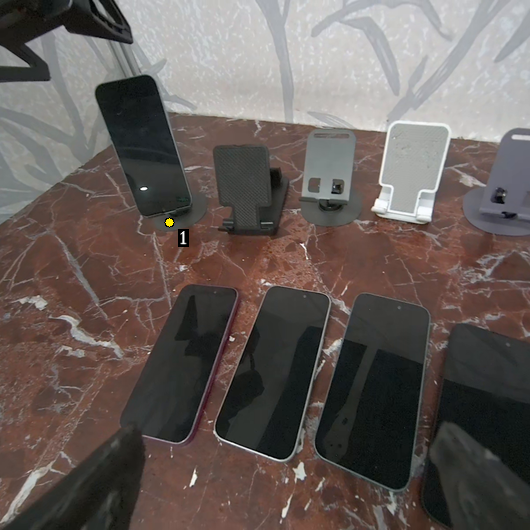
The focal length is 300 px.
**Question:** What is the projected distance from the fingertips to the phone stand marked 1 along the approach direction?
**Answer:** ~35.7 cm

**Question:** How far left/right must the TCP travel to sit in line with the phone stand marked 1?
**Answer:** left 16.5 cm

